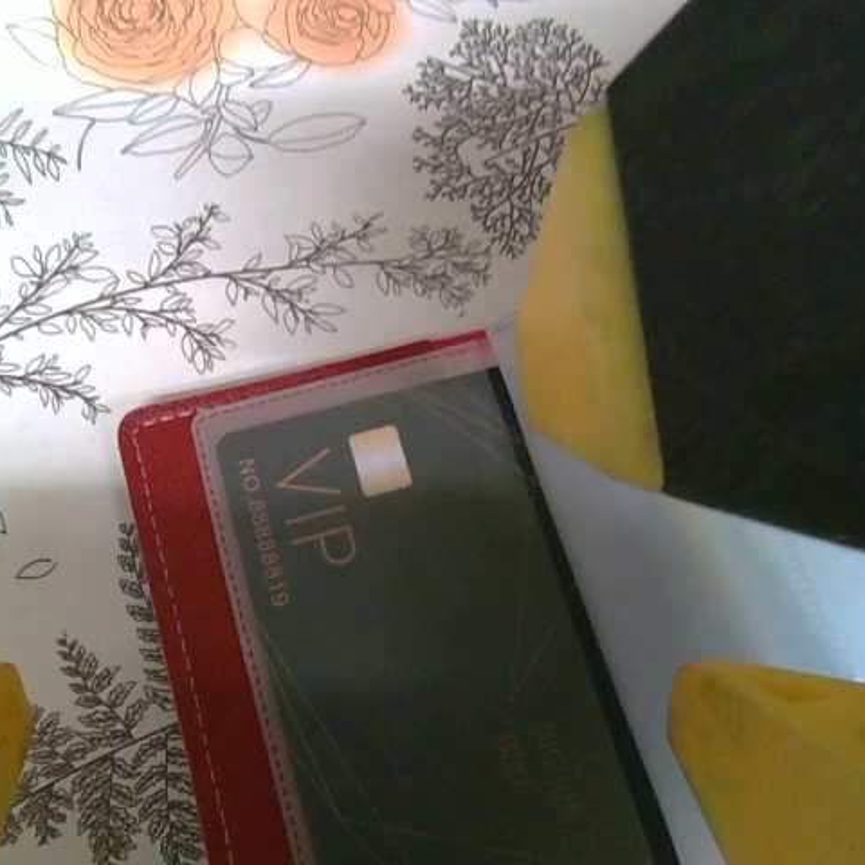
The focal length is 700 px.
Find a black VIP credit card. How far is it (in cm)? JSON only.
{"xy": [446, 631], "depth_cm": 12.0}
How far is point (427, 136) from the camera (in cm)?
14.8
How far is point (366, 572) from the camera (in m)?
0.12
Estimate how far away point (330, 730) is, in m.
0.12
